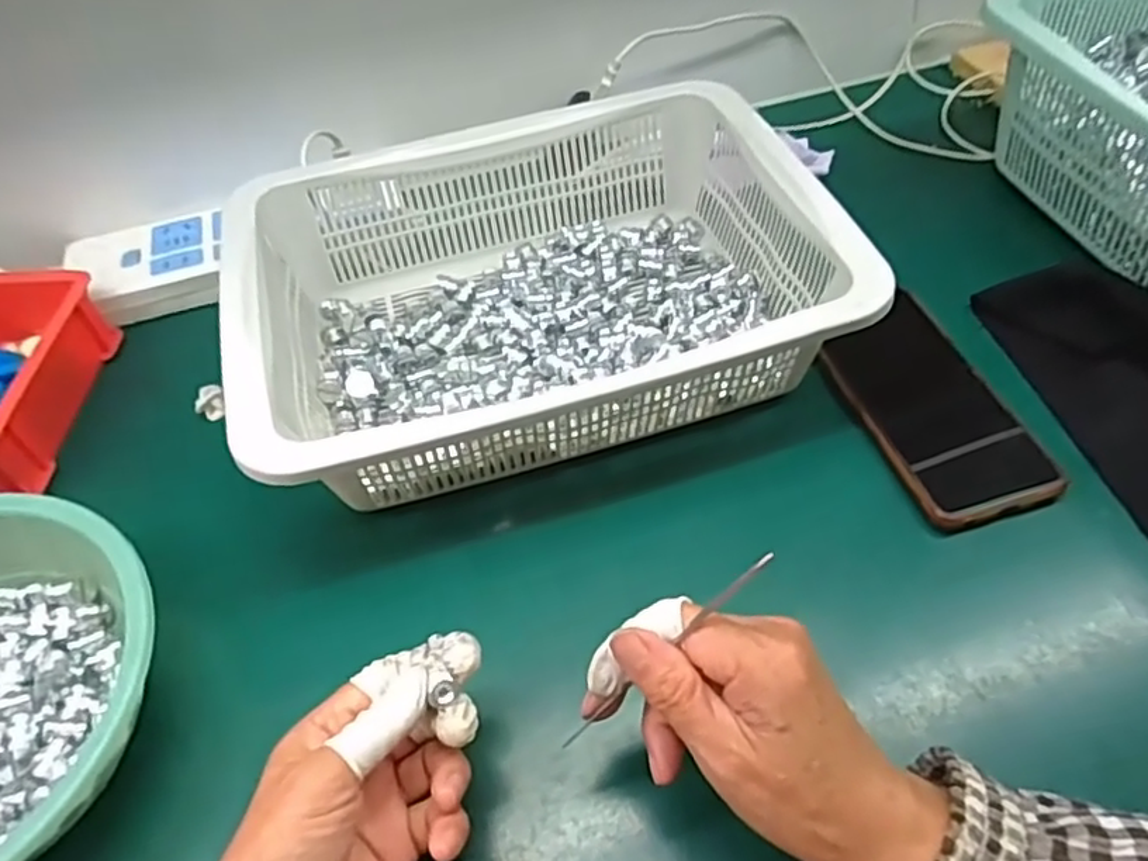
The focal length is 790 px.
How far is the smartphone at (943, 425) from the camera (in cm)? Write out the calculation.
Edge pixels: (899, 288), (1052, 500)
Real size across the line of sight ≈ 14.7 cm
Size in the image = √((1052 - 899)² + (500 - 288)²) = 261 px
Depth = focal length · real size / size in the image = 790 · 14.7 / 261 = 44.5 cm
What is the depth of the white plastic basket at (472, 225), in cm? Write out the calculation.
Edge pixels: (226, 432), (891, 267)
Real size across the line of sight ≈ 41.6 cm
Size in the image = √((891 - 226)² + (432 - 267)²) = 685 px
Depth = focal length · real size / size in the image = 790 · 41.6 / 685 = 48.0 cm
